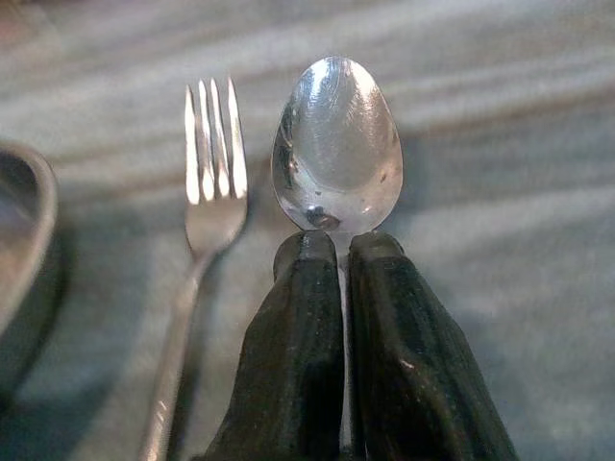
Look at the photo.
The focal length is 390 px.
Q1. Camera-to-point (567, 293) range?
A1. 89 mm

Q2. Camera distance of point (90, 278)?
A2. 121 mm

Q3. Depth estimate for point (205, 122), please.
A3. 161 mm

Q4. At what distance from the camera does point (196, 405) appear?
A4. 89 mm

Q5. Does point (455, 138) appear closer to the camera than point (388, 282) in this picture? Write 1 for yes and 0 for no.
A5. 0

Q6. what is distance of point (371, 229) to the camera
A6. 118 mm

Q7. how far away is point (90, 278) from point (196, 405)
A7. 58 mm

